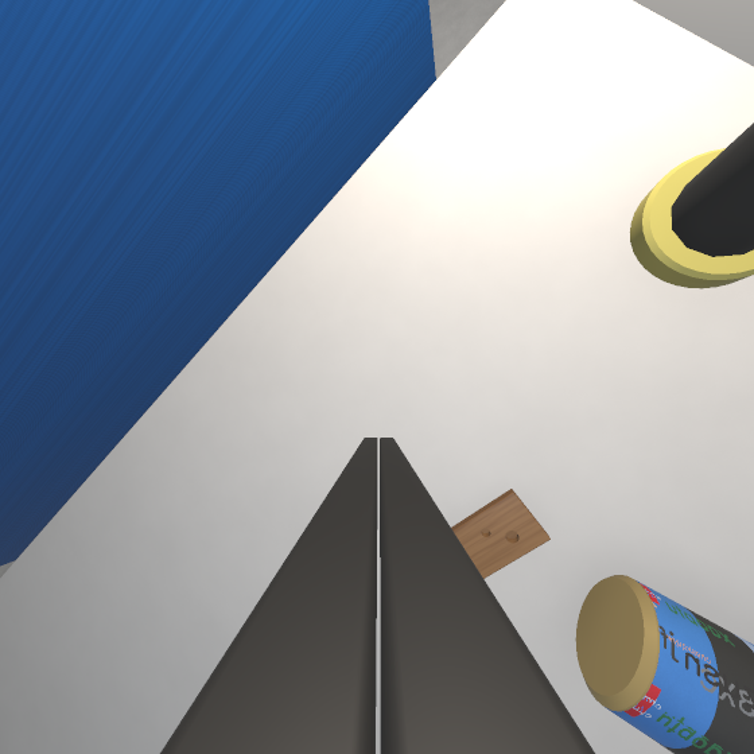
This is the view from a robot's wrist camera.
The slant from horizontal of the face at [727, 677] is 41°.
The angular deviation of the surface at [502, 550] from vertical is 90°.
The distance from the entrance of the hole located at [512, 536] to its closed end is 7 mm.
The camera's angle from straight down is 17°.
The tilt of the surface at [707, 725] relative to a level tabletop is 2°.
